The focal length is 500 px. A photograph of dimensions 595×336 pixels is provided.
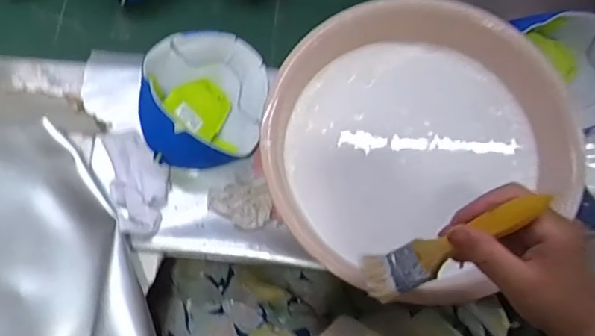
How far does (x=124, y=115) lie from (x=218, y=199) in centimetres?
16.4

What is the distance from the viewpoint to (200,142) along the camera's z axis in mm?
528

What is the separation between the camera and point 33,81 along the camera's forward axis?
63.3 centimetres

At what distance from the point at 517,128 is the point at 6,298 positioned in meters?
0.598

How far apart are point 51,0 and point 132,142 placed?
0.923 feet

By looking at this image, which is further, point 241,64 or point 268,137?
point 241,64

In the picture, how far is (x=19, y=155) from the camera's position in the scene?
0.596 meters

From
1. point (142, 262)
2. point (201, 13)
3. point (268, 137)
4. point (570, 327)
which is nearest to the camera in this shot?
point (570, 327)

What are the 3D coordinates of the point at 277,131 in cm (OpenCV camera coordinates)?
(-2.1, -3.8, 52.1)

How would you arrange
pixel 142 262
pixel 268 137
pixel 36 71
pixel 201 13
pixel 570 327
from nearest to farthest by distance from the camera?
1. pixel 570 327
2. pixel 268 137
3. pixel 142 262
4. pixel 36 71
5. pixel 201 13

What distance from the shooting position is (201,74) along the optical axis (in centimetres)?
62.0

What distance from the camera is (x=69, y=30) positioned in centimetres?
70.2

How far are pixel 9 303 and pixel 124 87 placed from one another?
29.3cm

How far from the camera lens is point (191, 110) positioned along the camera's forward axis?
583 mm

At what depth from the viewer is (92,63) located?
651 millimetres

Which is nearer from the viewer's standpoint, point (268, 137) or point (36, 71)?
point (268, 137)

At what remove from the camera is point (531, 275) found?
349 millimetres

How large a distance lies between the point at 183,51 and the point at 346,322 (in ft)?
1.222

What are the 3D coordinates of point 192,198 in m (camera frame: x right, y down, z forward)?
(-0.127, 0.038, 0.597)

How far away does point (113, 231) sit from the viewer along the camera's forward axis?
0.550 meters

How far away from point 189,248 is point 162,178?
0.089 metres

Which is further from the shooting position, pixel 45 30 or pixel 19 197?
pixel 45 30

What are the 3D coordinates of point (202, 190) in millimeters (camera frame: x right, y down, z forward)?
(-116, 28, 600)
